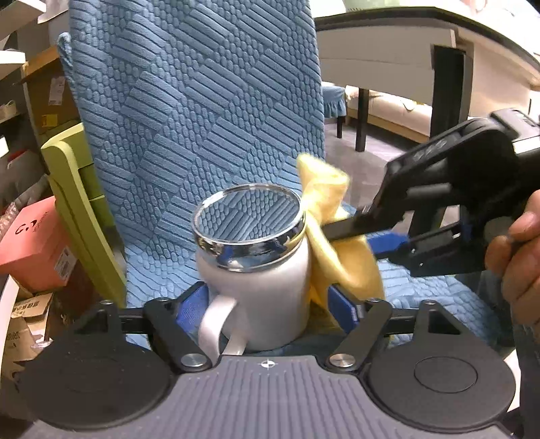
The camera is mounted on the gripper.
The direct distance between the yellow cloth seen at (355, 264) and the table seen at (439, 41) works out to 39.4 cm.
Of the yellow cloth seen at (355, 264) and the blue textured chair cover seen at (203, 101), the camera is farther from the blue textured chair cover.
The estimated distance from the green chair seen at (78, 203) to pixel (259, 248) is 39.5 cm.
